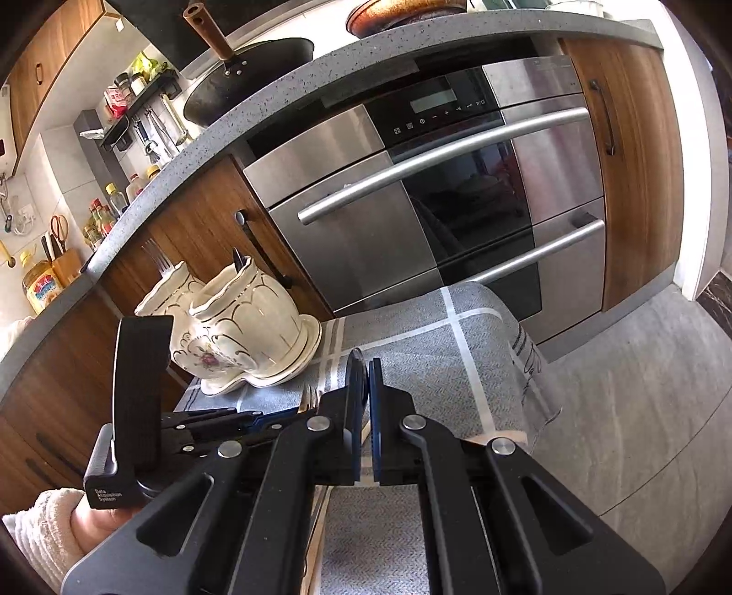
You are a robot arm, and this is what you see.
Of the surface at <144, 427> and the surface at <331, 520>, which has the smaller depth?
The surface at <144, 427>.

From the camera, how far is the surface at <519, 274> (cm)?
47.0 cm.

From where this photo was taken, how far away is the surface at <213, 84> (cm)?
38.0 cm.

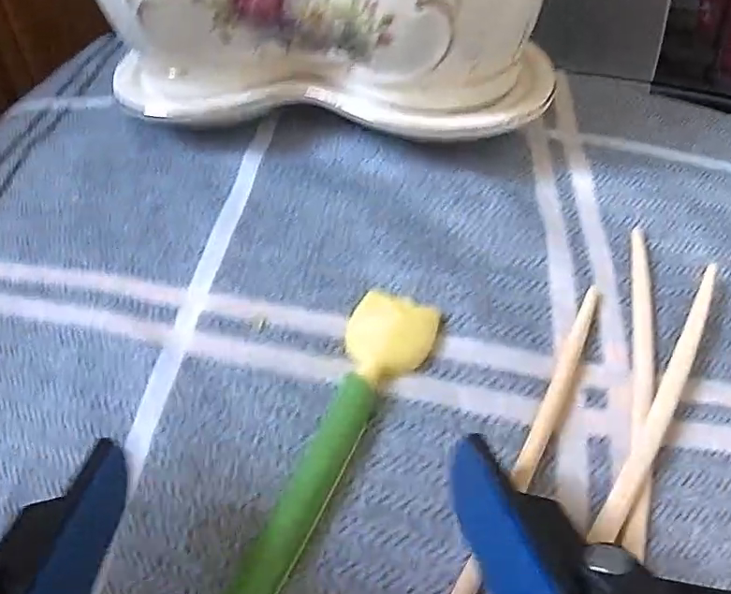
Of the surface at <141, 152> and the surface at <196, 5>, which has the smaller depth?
The surface at <196, 5>.

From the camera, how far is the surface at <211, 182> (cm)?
20.9 cm.

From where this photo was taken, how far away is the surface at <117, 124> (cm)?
24.1 cm.

